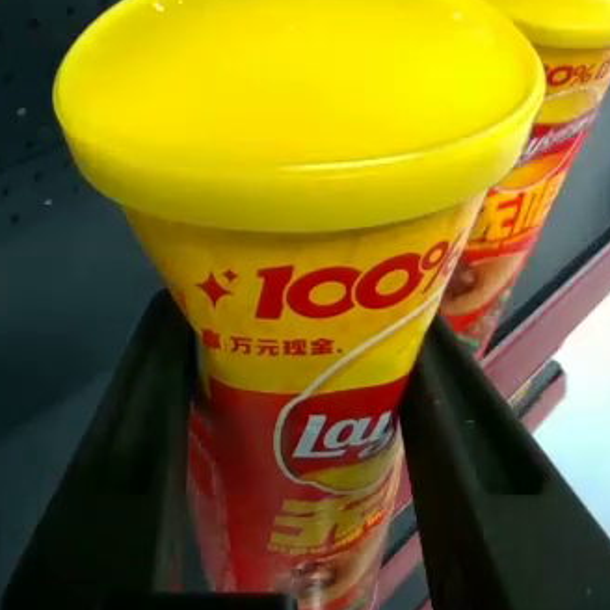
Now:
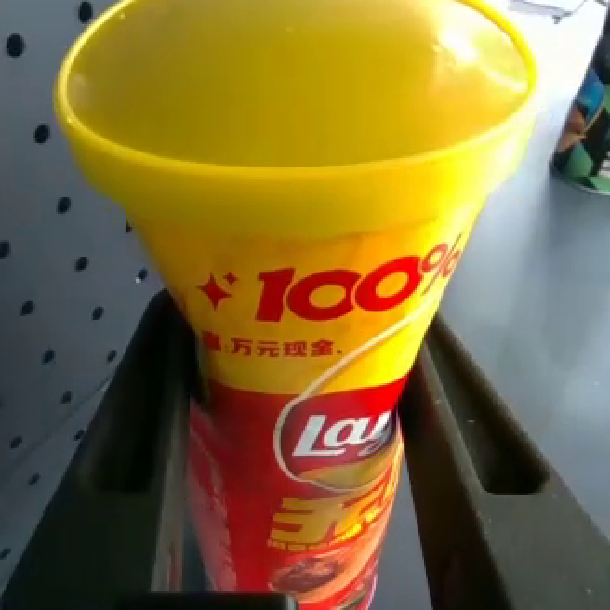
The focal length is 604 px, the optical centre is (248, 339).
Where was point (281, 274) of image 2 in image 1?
on the gripper
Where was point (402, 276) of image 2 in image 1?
on the gripper
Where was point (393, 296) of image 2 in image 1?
on the gripper
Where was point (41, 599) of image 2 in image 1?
on the gripper
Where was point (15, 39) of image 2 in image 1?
out of view
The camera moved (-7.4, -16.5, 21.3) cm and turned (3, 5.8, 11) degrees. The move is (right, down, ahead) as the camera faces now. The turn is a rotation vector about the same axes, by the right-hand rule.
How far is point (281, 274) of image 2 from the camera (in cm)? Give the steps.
Same point in image 1: it moves with the camera, so can't triangulate
Depth by eye ≈ 7.1 cm
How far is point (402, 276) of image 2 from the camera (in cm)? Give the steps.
Same point in image 1: it moves with the camera, so can't triangulate
Depth by eye ≈ 7.4 cm
